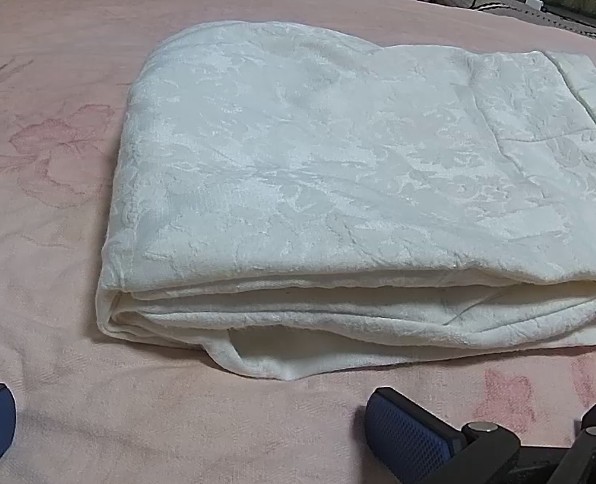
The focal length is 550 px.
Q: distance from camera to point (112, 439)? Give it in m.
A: Approximately 0.131 m
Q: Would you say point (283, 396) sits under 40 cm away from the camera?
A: Yes
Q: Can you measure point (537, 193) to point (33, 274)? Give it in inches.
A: Approximately 8.0 in
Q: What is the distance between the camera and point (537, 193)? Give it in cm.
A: Approximately 22.0 cm
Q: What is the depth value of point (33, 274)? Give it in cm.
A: Approximately 17.2 cm
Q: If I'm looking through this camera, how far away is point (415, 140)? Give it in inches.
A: Approximately 9.8 in
